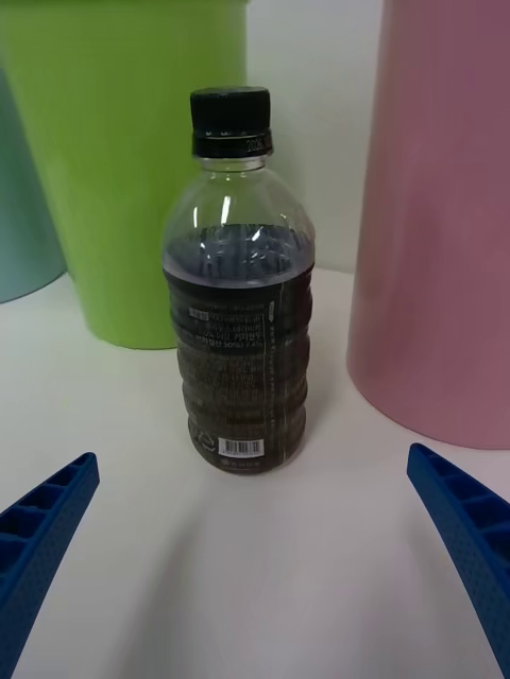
- distance camera the bottle
Report lengths in centimeters. Answer in JSON.
- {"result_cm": 16.0}
- open gripper how much for the bottle (centimeters)? Answer in JSON.
- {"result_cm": 6.0}
